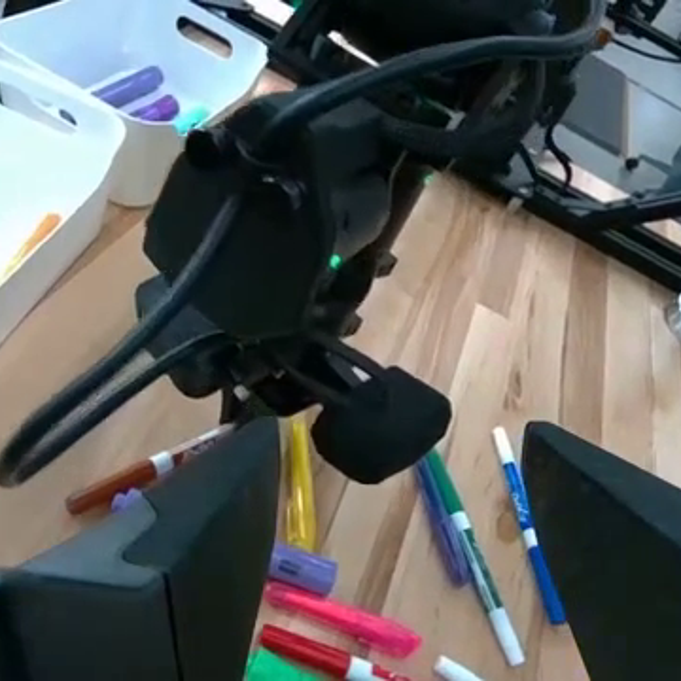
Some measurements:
(1) Moving the pink marker located at (384, 634) only sideways to close the gap with the red marker located at (280, 640), does it go left or right?
[A] left
[B] right
Solution: A
(2) Swiping the yellow marker located at (301, 507) away from the gripper: right or left, from the camera's view?
[A] left
[B] right
Solution: A
(3) Is a rightward move in the image the correct choice for getting from the pink marker located at (384, 634) to the red marker located at (280, 640)?
[A] yes
[B] no
Solution: B
